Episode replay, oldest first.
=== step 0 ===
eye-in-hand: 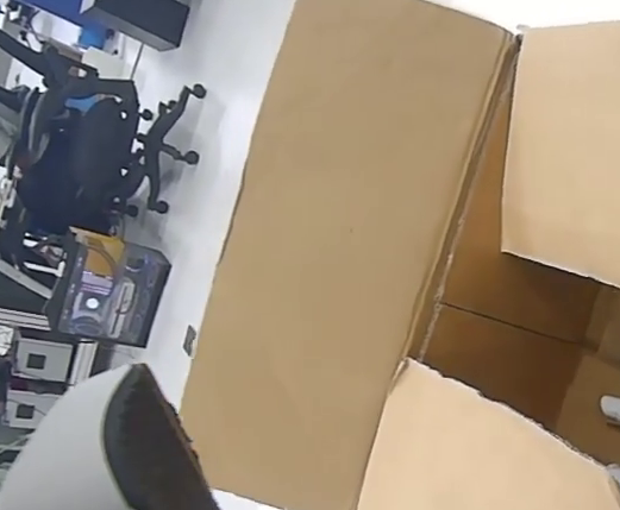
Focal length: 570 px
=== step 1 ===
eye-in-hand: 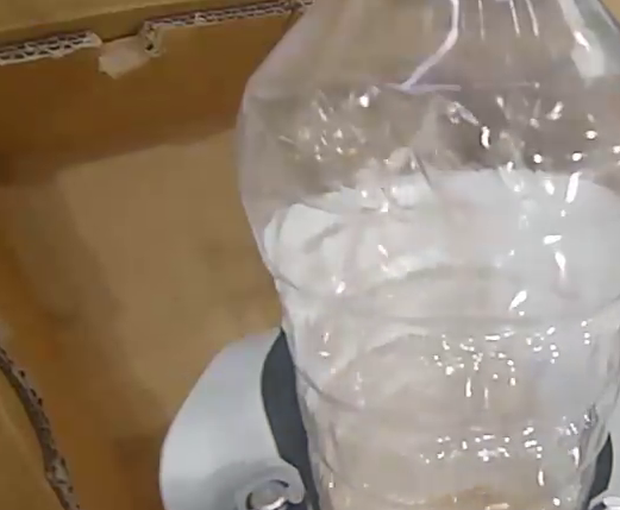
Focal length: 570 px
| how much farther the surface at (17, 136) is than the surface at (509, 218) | 24 centimeters |
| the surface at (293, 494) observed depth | 9 centimeters |
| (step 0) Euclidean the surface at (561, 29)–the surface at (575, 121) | 5 centimeters |
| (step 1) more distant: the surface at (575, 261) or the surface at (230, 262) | the surface at (230, 262) |
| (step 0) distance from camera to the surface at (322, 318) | 35 centimeters |
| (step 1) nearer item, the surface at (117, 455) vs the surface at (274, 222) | the surface at (274, 222) |
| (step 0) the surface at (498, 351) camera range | 36 centimeters |
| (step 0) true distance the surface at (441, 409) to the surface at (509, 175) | 14 centimeters |
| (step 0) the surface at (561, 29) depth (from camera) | 29 centimeters |
